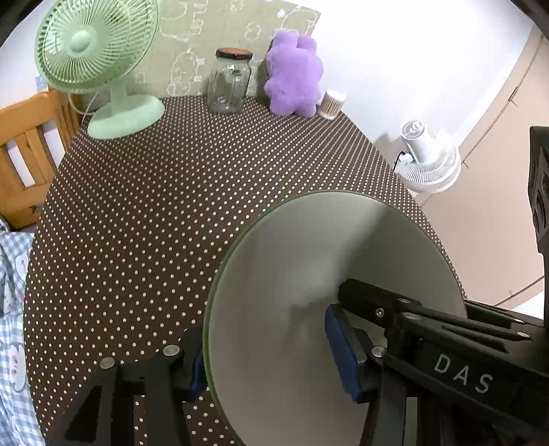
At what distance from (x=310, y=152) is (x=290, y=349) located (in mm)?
380

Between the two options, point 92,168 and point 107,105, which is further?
point 107,105

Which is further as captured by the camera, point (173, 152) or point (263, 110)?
point (263, 110)

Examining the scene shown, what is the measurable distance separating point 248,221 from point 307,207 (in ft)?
0.62

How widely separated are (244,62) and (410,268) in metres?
0.43

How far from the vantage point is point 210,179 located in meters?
0.31

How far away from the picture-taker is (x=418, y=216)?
0.41 metres

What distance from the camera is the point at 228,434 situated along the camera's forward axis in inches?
5.39

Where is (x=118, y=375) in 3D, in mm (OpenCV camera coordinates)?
(-56, 52, 53)

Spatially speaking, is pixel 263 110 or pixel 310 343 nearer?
pixel 310 343

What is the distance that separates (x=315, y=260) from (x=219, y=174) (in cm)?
24.5

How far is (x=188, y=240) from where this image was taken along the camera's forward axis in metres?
0.25

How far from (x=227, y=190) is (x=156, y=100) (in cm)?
30.5

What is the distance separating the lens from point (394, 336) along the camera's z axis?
0.223 feet

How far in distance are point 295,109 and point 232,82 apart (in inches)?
6.71

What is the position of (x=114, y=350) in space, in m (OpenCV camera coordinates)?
(-0.157, 0.118, 0.154)

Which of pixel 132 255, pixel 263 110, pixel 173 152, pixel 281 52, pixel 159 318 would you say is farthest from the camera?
pixel 263 110

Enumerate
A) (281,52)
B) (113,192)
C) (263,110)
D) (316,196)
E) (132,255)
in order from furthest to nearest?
(263,110), (281,52), (113,192), (132,255), (316,196)

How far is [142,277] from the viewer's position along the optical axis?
0.21 metres

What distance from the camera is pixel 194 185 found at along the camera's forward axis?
0.981 ft

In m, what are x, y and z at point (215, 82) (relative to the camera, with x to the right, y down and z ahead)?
(-0.113, -0.276, 0.373)

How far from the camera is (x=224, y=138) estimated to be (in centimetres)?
38.1

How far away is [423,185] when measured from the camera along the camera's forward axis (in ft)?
2.22
